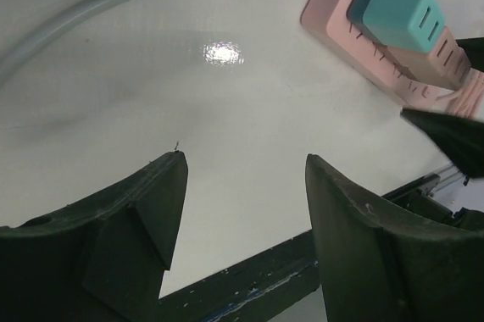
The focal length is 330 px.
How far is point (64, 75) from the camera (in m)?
0.157
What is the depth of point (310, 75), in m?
0.264
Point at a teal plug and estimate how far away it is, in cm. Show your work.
Position in the image: (404, 17)
Edges: (359, 8), (444, 26)
Size in pixels = √((444 - 359)² + (26 - 8)²) = 87 px
Physical size ≈ 5.4 cm
Distance = focal length · physical size / size in pixels = 330 · 5.4 / 87 = 20.5 cm
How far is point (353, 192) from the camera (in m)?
0.096
